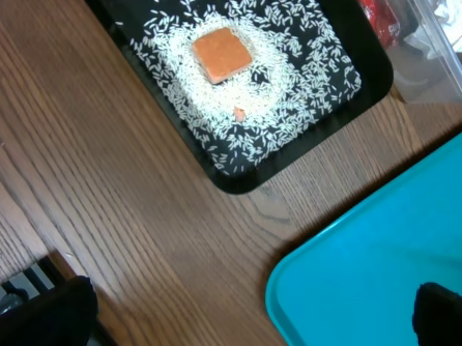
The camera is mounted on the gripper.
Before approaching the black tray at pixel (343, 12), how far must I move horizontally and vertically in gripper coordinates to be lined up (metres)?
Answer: It's 0.078 m right and 0.072 m up.
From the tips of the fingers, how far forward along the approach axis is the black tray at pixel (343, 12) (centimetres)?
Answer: 26.5 cm forward.
